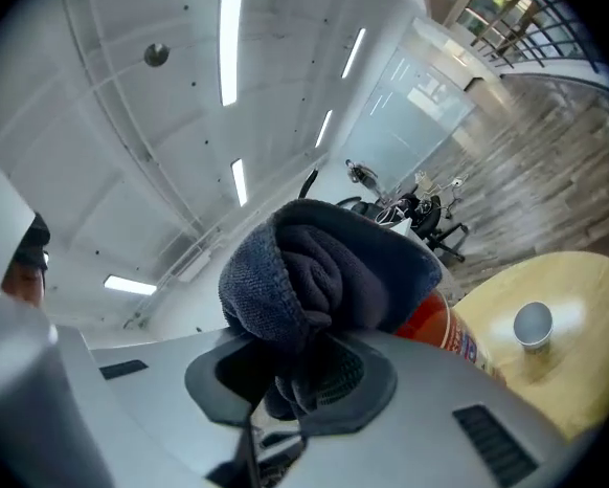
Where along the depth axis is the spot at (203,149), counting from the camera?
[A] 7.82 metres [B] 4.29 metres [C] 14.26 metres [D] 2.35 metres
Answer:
[D] 2.35 metres
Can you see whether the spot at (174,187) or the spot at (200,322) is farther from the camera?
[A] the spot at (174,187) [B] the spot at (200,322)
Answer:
[B] the spot at (200,322)
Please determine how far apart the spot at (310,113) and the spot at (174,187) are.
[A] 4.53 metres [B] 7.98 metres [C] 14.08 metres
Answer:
[A] 4.53 metres
